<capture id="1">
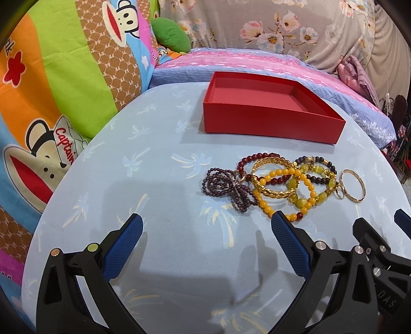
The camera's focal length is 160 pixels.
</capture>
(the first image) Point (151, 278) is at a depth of 0.101 m.
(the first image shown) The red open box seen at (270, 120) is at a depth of 0.206 m.
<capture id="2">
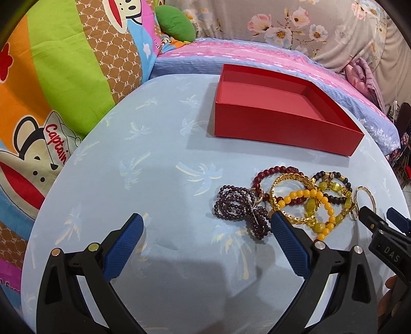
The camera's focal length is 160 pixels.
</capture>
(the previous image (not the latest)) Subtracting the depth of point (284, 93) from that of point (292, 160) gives -0.185 m.
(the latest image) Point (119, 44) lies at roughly 0.251 m from the camera.
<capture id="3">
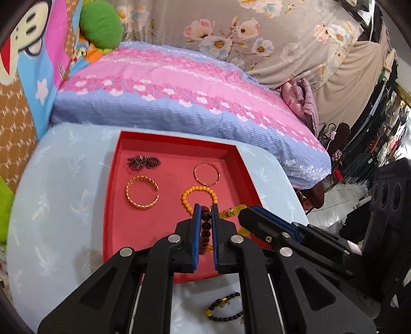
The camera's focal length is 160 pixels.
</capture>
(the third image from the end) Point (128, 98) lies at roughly 0.365 m from the camera.
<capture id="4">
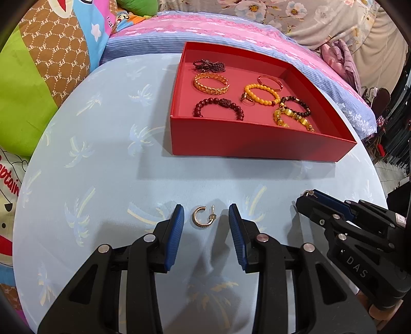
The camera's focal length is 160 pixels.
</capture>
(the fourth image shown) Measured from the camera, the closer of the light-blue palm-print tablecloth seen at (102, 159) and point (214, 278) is point (214, 278).
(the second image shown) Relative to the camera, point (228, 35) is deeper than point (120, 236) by 0.808 m.
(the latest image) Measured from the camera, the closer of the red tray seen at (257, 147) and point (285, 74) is the red tray seen at (257, 147).
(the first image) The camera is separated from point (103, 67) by 0.266 m.
